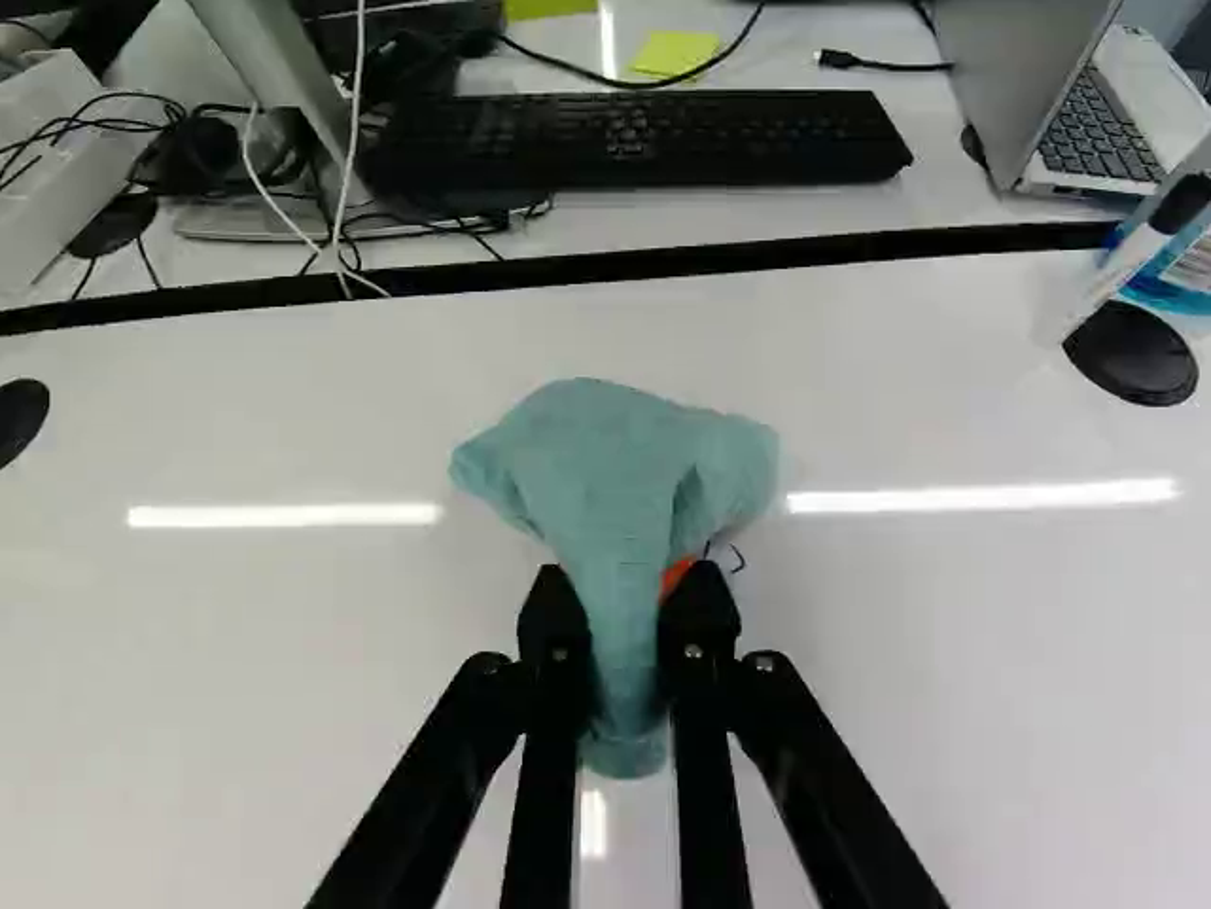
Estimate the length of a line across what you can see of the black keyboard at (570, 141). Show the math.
Real size ≈ 43.3 cm
Endpoints: (373, 146), (897, 134)
Apparent size = sqrt((897 - 373)^2 + (146 - 134)^2) = 524 px
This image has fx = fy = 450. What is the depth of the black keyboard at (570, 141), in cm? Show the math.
Distance = focal length * real size / apparent size = 450 * 43.3 / 524 = 37.2 cm
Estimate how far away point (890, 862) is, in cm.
8.0
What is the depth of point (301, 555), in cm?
26.8
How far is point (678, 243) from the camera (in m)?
0.357
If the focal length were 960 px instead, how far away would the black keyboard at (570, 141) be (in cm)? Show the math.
Distance = focal length * real size / apparent size = 960 * 43.3 / 524 = 79.3 cm
